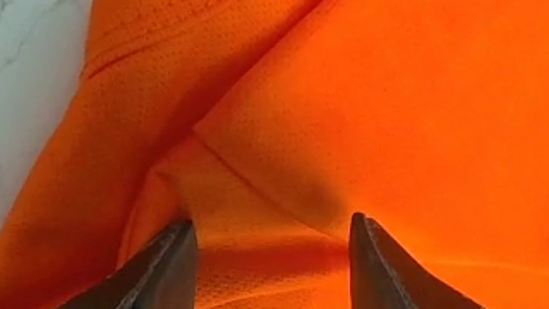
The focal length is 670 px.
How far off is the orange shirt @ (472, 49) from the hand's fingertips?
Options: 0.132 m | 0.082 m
0.082 m
